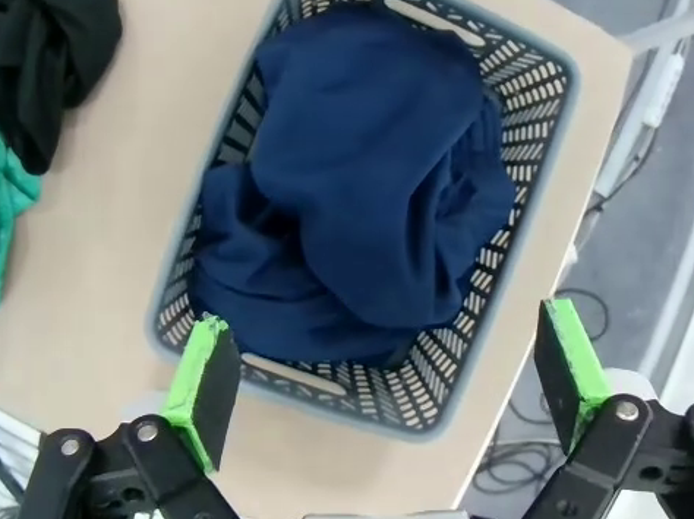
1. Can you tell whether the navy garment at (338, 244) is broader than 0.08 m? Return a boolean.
true
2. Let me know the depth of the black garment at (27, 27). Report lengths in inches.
about 13.6 in
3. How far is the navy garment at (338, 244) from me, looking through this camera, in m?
about 0.295 m
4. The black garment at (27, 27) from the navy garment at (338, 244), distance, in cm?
about 32.5 cm
